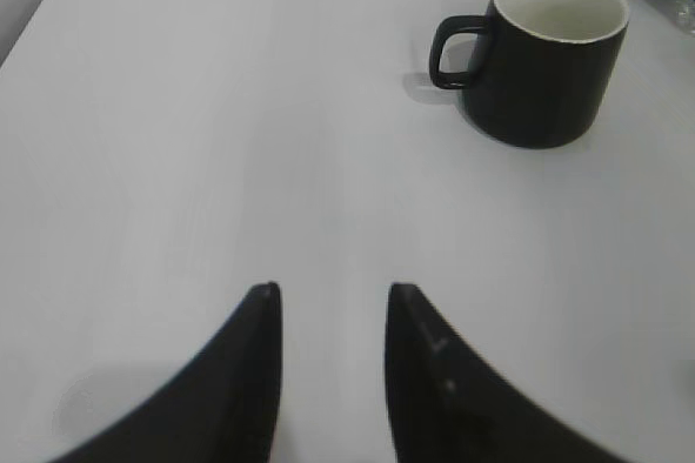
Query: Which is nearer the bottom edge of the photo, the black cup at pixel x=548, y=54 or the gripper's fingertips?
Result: the gripper's fingertips
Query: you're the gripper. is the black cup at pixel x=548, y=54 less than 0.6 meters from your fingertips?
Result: yes
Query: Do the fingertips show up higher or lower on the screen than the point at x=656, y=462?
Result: higher
